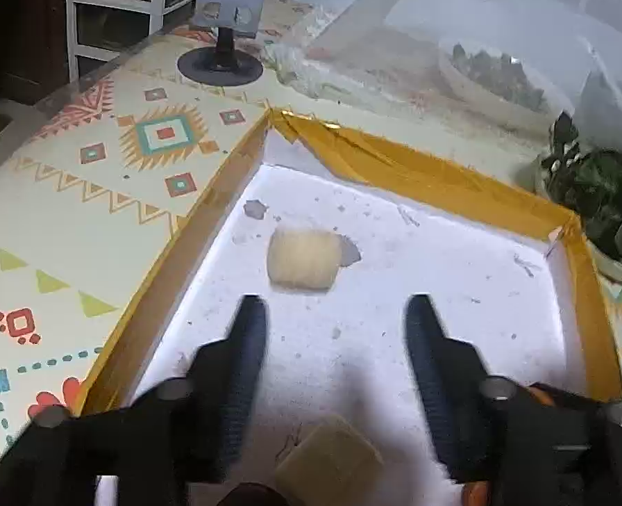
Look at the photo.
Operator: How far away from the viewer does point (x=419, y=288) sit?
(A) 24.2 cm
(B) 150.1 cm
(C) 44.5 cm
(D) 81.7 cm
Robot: (A)
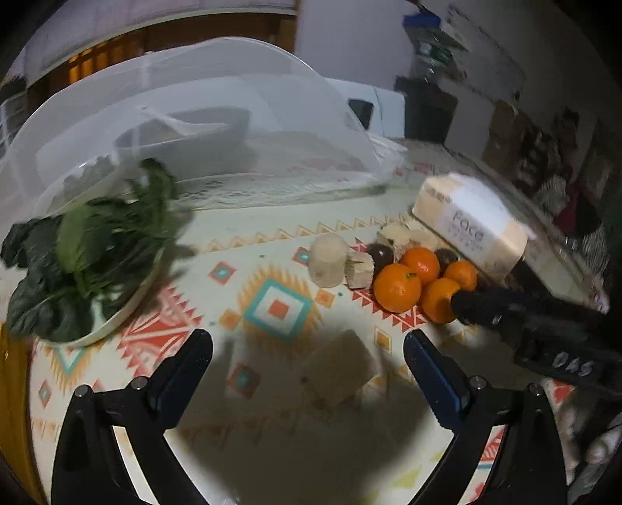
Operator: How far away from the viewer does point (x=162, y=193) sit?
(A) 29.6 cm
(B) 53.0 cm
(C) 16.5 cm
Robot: (C)
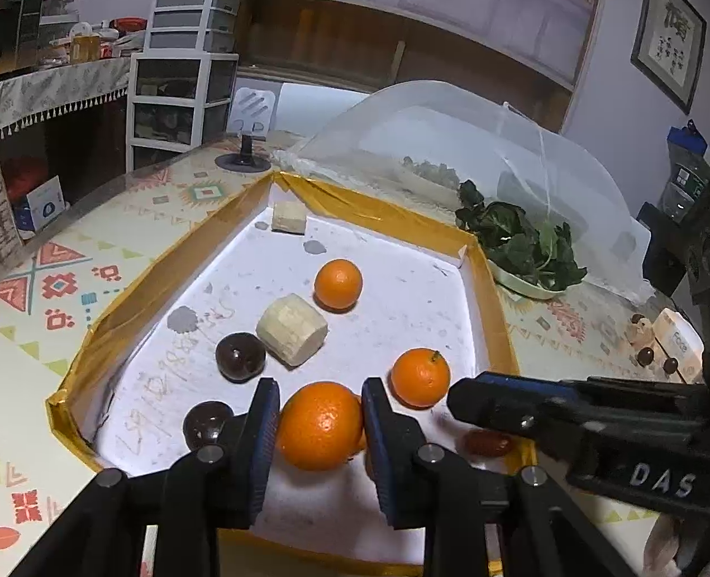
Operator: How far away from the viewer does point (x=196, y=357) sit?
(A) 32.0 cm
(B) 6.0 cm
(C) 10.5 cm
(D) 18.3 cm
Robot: (D)
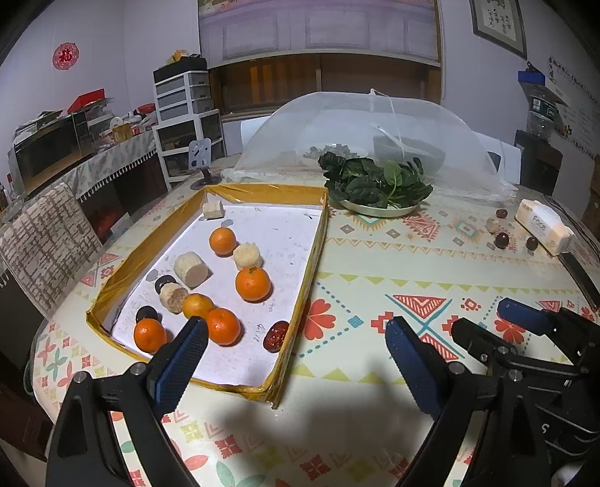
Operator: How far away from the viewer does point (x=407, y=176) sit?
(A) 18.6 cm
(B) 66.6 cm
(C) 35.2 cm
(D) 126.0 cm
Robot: (C)
